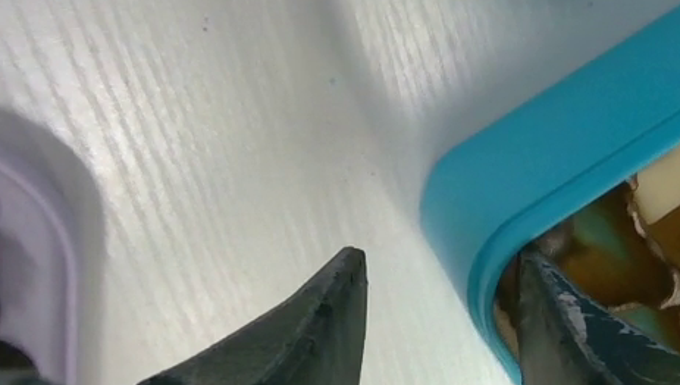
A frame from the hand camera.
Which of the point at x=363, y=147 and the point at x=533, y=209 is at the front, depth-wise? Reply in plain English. The point at x=533, y=209 is closest.
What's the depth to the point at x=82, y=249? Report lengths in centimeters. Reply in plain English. That's 18.7 cm.
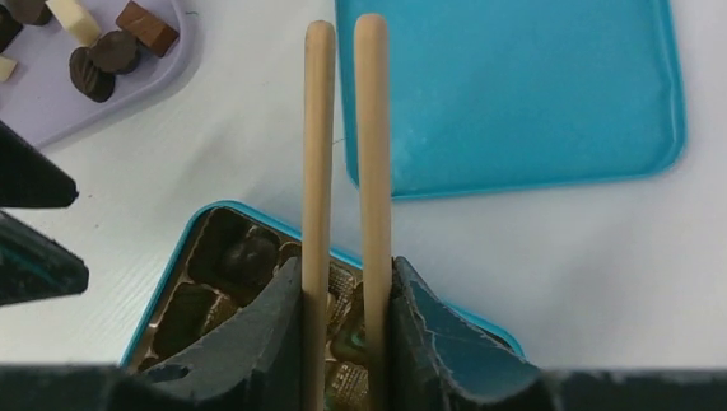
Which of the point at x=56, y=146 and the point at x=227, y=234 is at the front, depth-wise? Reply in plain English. The point at x=227, y=234 is closest.
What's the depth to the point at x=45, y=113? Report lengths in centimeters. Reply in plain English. That's 36.5 cm.
